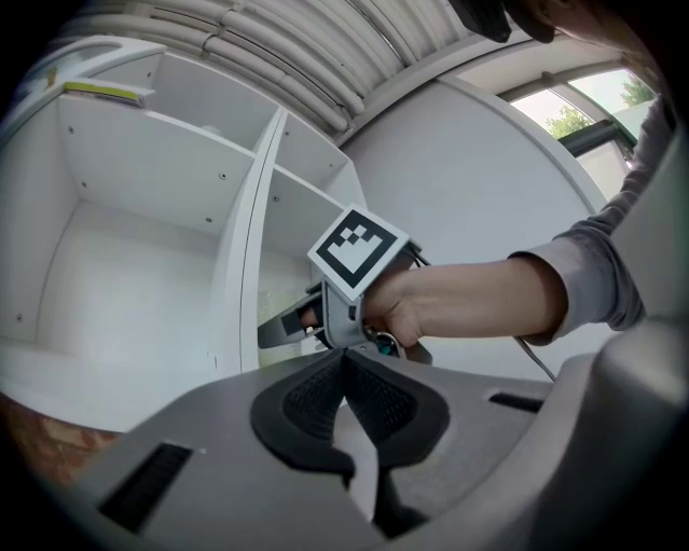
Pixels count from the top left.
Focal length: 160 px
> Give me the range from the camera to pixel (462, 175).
52.7 cm
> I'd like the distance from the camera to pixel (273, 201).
27.4 cm
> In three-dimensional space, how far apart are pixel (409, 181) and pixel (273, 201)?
70.0 cm
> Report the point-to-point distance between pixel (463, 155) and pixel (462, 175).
11.4 cm
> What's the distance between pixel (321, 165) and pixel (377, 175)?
48.4 cm
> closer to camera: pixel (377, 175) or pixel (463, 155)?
Pixel (463, 155)
